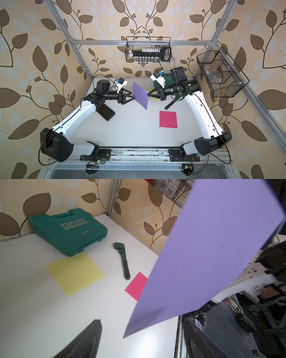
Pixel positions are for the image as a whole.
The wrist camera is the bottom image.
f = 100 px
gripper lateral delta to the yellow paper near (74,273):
25.9 centimeters left
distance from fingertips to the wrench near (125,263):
43.2 centimeters
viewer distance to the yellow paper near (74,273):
38.0 centimeters
